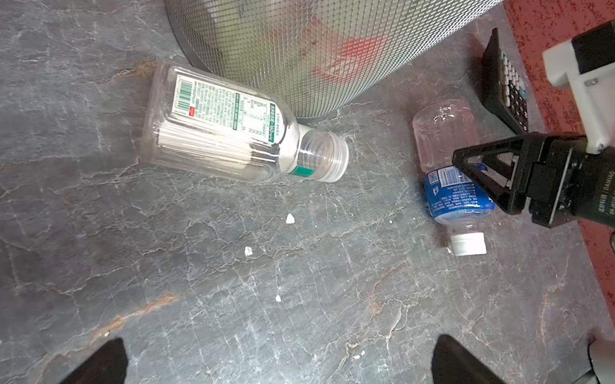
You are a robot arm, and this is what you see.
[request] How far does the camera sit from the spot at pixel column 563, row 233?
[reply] 567 mm.
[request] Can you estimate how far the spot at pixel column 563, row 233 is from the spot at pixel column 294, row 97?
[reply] 556 mm.
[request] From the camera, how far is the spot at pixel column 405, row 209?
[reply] 366 mm.
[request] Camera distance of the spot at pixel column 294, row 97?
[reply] 251 mm.
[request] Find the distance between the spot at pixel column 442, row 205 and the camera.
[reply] 358 mm.
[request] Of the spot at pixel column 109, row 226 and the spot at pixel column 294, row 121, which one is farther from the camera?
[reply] The spot at pixel column 294, row 121.
